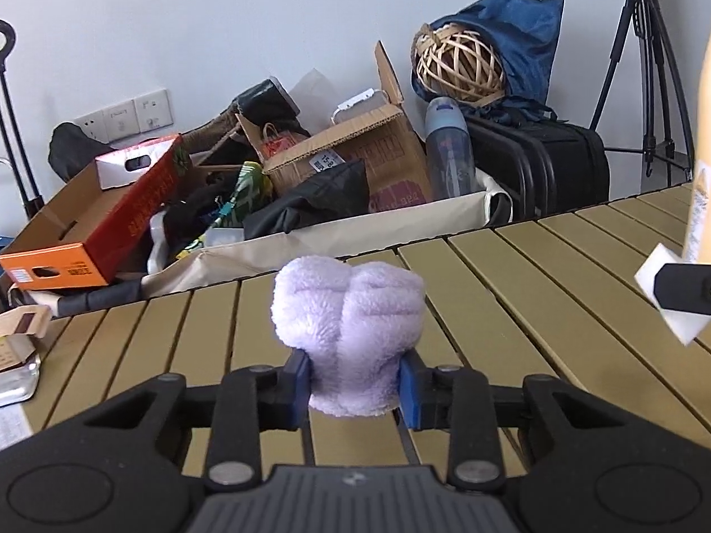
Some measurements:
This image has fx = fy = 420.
The pale lilac fluffy cloth wad at [353, 319] has a depth from the camera of 0.134 meters.
The pale lilac fluffy cloth wad at [353, 319] has a width of 0.047 meters.
